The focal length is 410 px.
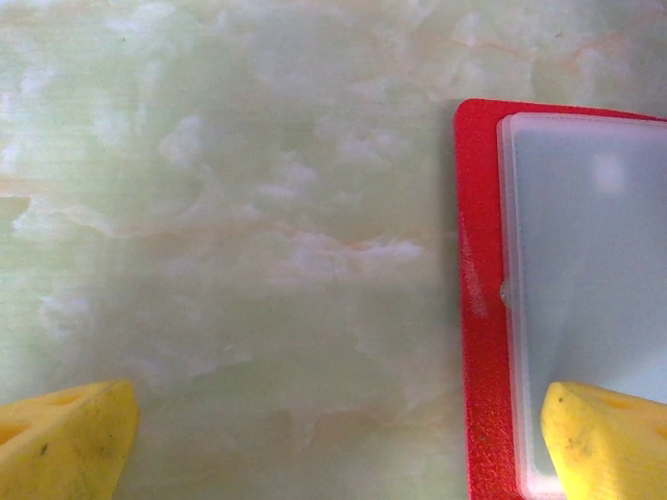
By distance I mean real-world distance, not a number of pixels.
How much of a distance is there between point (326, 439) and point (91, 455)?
0.050m

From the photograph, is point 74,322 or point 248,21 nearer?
point 74,322

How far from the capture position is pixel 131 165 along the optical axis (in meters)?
0.109

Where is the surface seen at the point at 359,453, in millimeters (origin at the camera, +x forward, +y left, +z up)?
(99, -6, -50)

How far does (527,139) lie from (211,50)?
93 millimetres

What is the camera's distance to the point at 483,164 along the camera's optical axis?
112mm

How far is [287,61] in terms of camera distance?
11.9 cm

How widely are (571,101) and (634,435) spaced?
99 millimetres

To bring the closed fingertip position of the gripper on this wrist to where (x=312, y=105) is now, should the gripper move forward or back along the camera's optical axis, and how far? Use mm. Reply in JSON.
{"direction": "forward", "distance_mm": 22}

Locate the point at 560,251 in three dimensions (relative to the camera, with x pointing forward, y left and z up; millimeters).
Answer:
(105, -58, 0)

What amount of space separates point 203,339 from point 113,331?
22 millimetres

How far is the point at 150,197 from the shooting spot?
4.23 inches

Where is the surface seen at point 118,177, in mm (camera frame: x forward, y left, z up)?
(108, 57, 19)

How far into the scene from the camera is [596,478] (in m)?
0.076

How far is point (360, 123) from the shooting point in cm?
11.7

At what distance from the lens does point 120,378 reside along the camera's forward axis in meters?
0.098

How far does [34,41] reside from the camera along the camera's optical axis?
0.114 metres

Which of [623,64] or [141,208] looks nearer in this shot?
[141,208]

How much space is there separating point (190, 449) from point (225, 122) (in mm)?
85

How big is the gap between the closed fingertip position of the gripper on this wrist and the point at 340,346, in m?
0.010

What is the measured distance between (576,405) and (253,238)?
82 mm

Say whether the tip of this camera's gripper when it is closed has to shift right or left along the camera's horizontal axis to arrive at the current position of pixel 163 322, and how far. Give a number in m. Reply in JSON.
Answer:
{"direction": "left", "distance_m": 0.043}

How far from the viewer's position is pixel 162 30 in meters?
0.118

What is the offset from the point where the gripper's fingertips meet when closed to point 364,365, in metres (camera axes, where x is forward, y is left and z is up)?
(0.008, -0.007, 0.001)

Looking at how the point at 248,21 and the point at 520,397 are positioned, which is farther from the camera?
the point at 248,21
